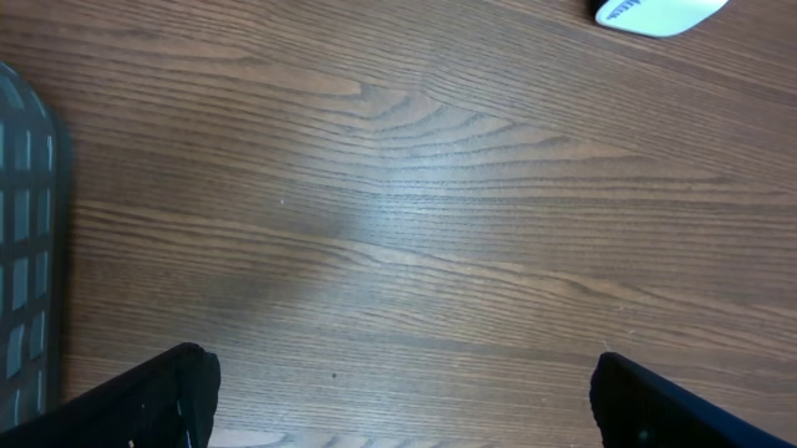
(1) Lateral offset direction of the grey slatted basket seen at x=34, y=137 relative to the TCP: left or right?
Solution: left
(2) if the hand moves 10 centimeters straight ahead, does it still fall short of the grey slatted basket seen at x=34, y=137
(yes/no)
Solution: Yes
